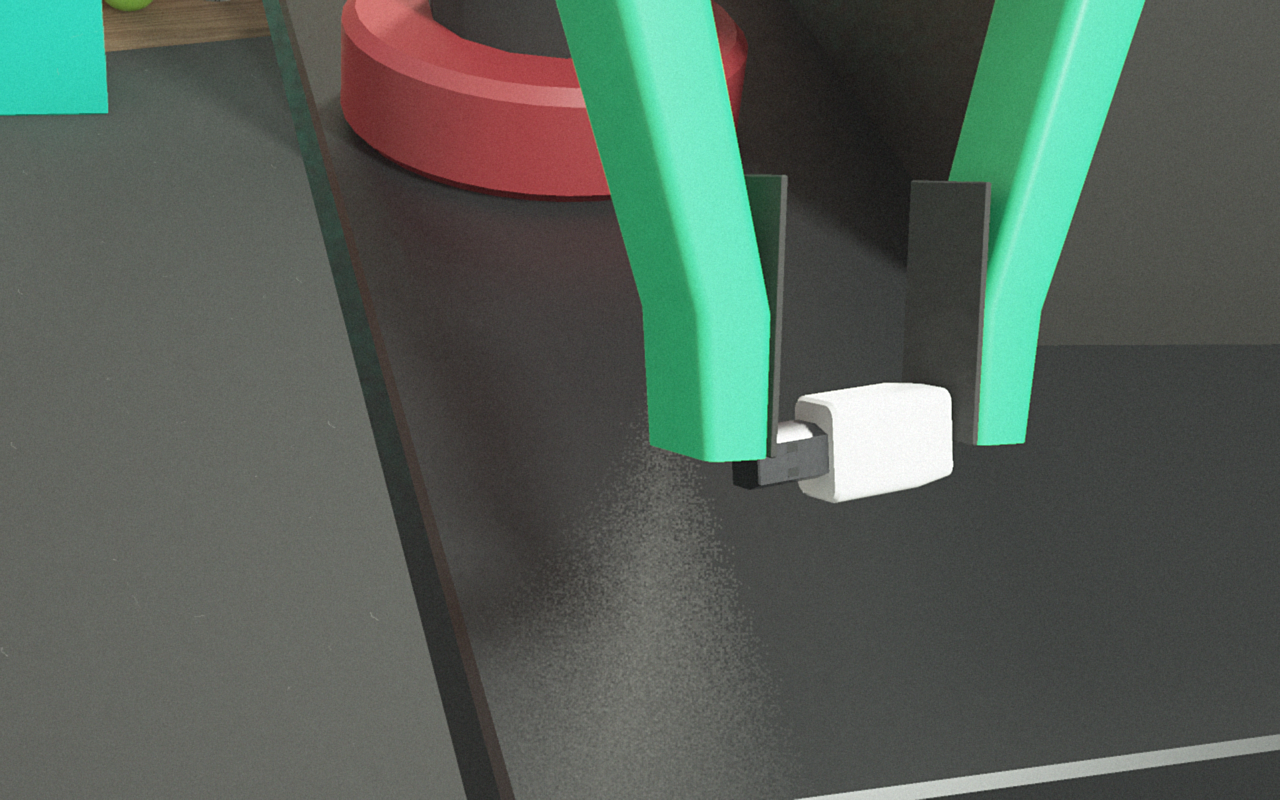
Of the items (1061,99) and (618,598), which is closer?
(1061,99)

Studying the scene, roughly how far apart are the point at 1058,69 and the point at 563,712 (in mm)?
146

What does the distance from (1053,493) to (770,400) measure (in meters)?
0.180

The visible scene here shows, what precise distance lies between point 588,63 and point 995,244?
6.7 centimetres

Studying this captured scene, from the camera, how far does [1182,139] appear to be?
1.402ft

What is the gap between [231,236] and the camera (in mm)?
1900

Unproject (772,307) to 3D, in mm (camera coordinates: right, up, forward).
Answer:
(18, 12, 233)

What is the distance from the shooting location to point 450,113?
483 millimetres

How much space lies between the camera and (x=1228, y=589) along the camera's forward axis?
0.371 metres

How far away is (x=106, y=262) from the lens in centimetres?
182.4

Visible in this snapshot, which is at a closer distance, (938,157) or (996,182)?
(996,182)

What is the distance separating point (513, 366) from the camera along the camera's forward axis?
41.9cm

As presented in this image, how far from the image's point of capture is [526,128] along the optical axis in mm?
480

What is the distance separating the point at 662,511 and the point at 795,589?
36 mm

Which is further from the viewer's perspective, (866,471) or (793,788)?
(793,788)

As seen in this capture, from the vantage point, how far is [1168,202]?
1.432 feet

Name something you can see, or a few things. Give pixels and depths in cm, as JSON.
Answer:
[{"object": "plug", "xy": [859, 443], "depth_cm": 24.6}]

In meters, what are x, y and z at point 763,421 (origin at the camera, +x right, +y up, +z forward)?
(0.017, -0.003, 0.234)
